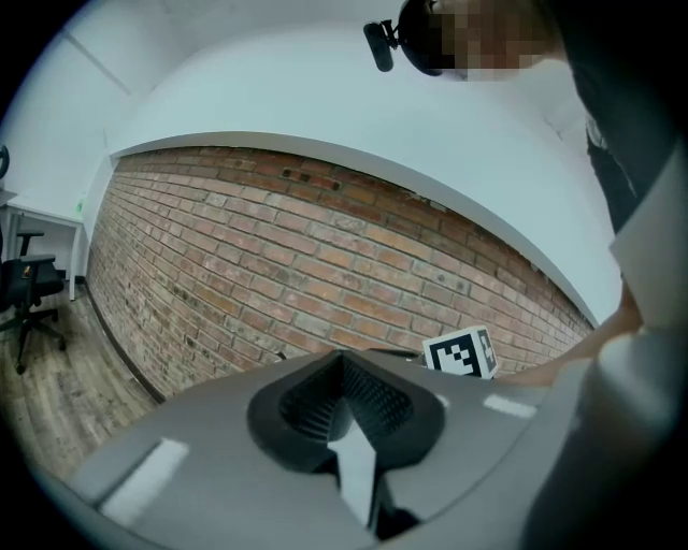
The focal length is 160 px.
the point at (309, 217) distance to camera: 0.511 meters.
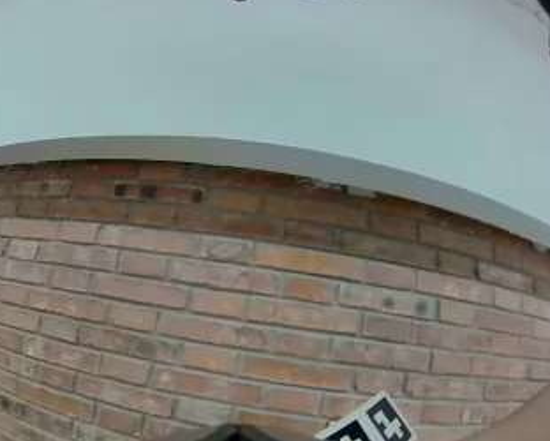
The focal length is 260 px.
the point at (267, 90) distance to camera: 0.522 meters.
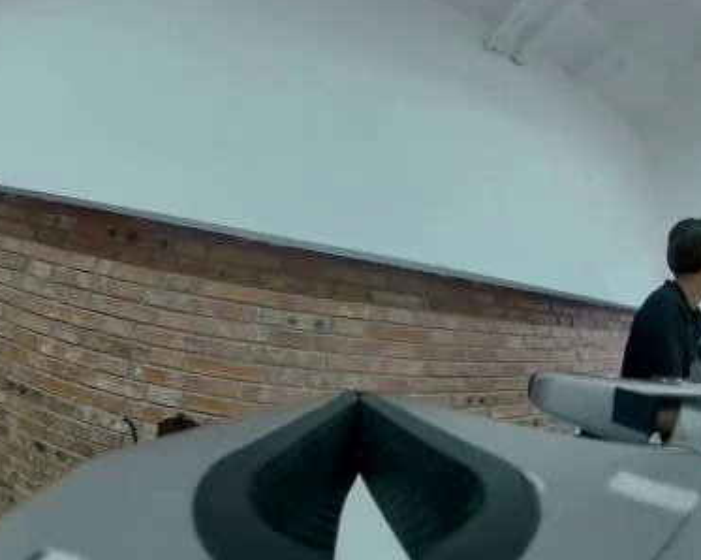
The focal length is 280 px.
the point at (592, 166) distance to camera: 1.278 meters.
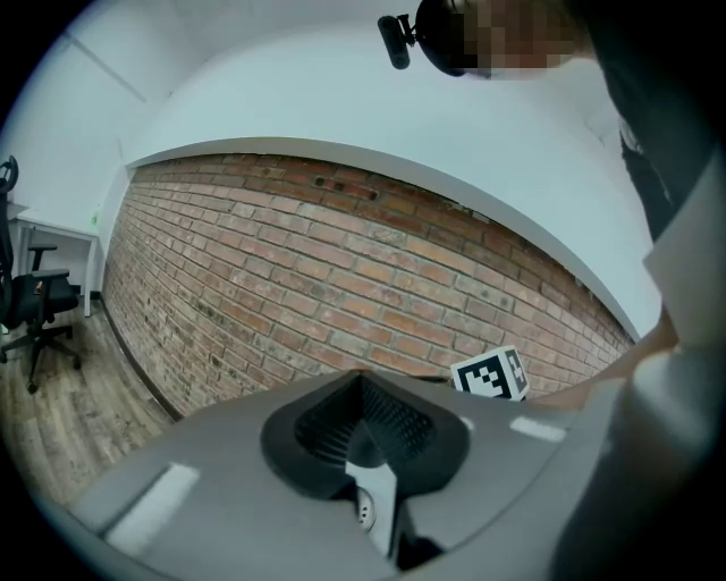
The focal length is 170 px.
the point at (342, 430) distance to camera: 0.082 meters.
